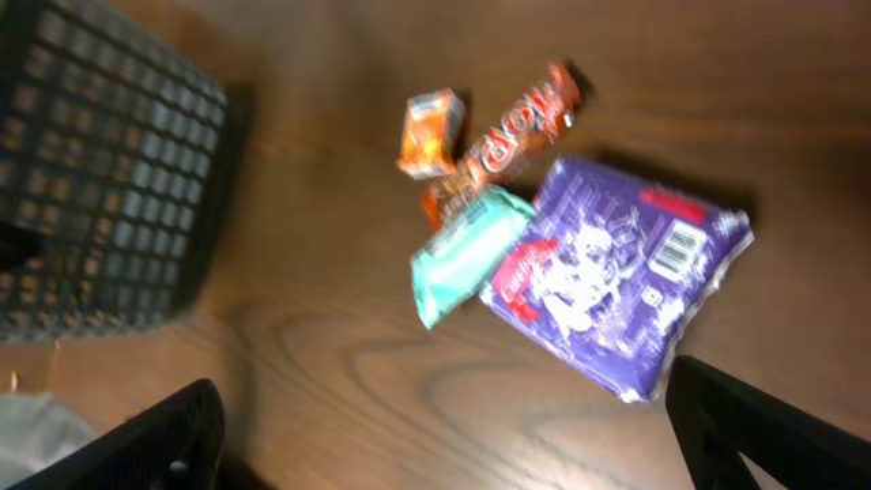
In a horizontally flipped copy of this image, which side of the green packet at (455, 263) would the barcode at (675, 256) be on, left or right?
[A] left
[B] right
[A]

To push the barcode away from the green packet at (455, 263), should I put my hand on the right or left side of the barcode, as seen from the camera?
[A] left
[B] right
[A]

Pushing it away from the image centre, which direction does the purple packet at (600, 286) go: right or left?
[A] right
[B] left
[A]

